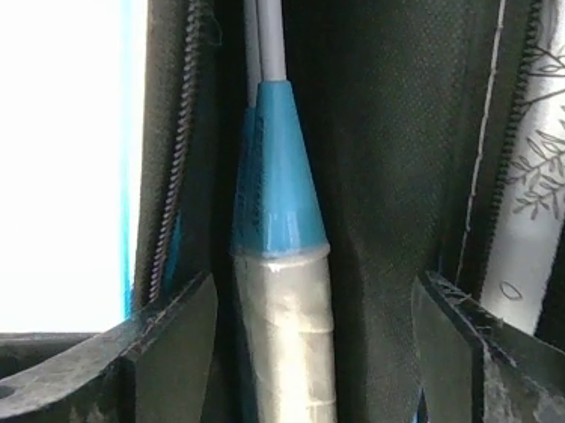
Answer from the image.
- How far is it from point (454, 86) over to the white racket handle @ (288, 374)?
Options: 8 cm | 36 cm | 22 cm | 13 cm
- 8 cm
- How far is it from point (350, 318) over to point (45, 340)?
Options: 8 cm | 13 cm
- 8 cm
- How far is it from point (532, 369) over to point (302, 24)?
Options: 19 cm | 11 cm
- 11 cm
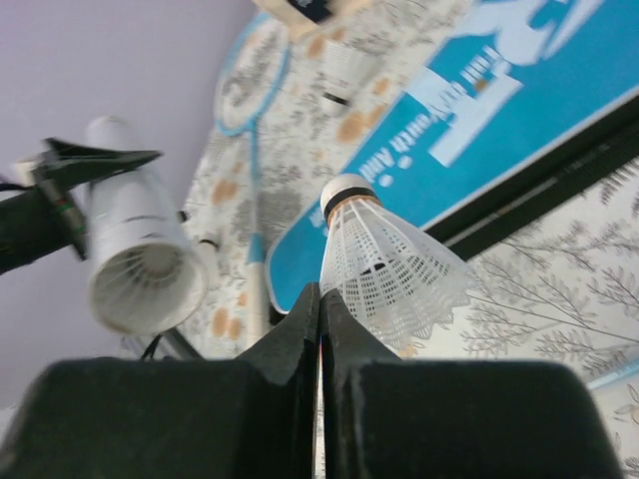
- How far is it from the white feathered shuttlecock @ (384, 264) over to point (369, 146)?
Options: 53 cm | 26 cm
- 26 cm
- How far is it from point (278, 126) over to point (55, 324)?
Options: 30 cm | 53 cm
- 53 cm
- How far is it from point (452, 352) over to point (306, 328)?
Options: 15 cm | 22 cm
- 22 cm
